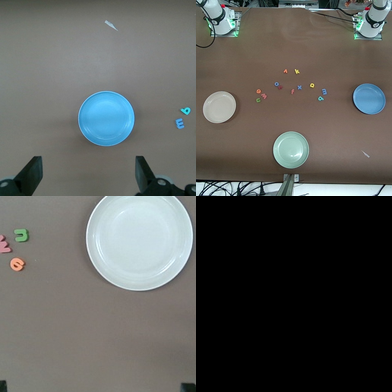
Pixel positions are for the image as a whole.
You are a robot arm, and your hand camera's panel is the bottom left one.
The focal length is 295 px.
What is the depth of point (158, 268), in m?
0.575
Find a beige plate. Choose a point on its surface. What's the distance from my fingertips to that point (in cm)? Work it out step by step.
Where the fingertips would meet: at (96, 389), depth ≈ 16.4 cm
Beige plate: at (139, 237), depth ≈ 56.6 cm
Forward = object depth − fingertip depth = 56.6 − 16.4 = 40.2 cm
Right of the fingertips ≈ 5.6 cm
Down from the fingertips ≈ -14.6 cm
Straight-line distance = √(forward² + right² + down²) = √(40.2² + 5.6² + (-14.6)²) = 43.1 cm
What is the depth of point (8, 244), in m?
0.586
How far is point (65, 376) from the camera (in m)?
0.641
